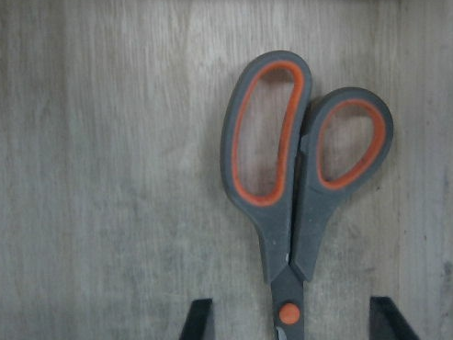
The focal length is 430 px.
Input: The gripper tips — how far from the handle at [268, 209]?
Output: 2.0 in
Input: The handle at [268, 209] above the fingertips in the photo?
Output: yes
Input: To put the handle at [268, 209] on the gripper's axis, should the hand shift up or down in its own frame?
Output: up
